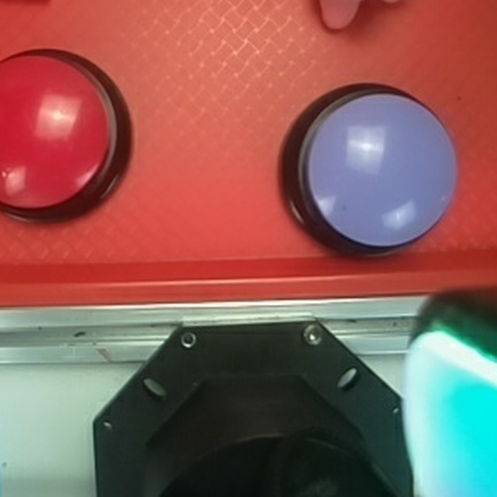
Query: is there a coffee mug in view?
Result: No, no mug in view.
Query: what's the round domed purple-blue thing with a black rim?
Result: It looks like a push button.
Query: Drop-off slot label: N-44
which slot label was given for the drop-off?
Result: N-44
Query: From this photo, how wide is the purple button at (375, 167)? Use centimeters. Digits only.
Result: 7
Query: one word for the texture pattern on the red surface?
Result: Woven
